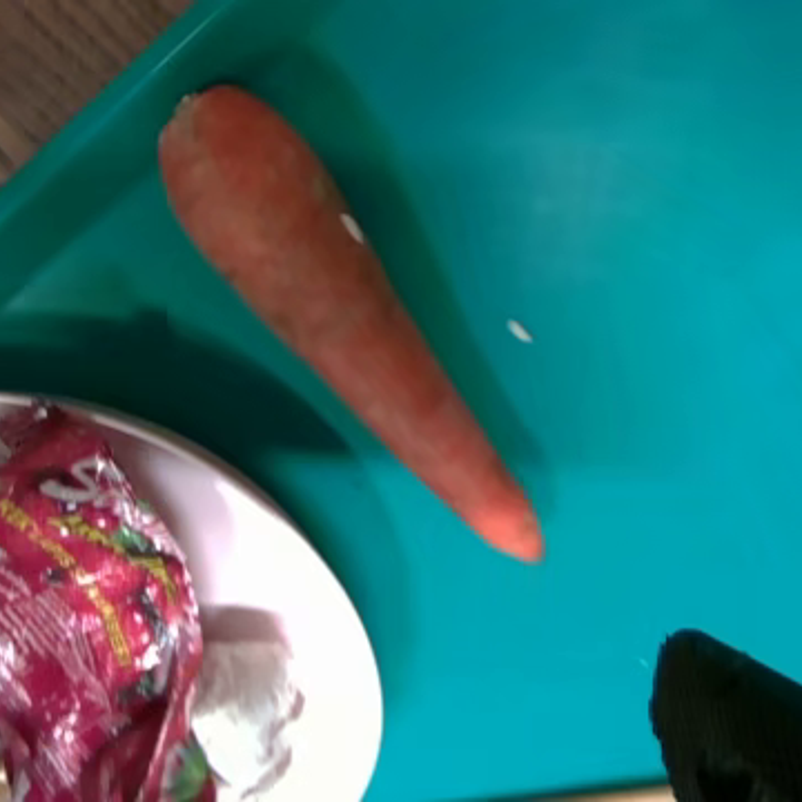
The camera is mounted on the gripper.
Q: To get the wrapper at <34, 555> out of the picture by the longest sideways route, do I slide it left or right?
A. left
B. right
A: B.
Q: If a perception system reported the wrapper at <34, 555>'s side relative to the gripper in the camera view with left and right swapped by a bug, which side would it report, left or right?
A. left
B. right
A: B.
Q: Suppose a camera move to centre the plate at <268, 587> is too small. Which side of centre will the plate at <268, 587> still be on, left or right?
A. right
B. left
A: B.
